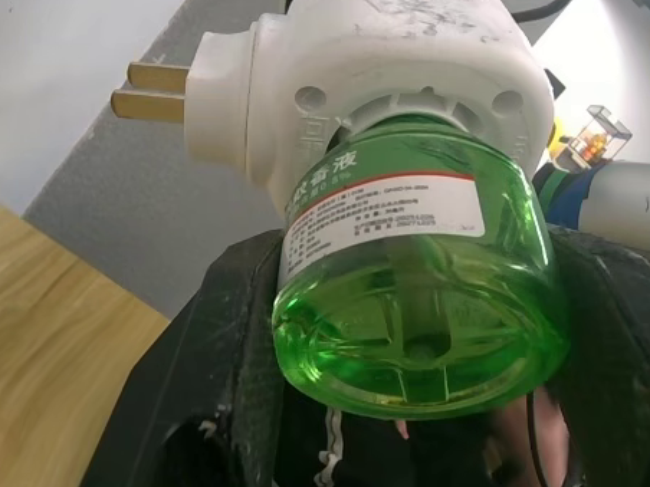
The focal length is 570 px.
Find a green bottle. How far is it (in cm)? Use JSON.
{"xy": [419, 308], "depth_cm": 7.3}
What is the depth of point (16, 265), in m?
0.449
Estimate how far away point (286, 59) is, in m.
0.104
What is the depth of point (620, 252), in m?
0.077
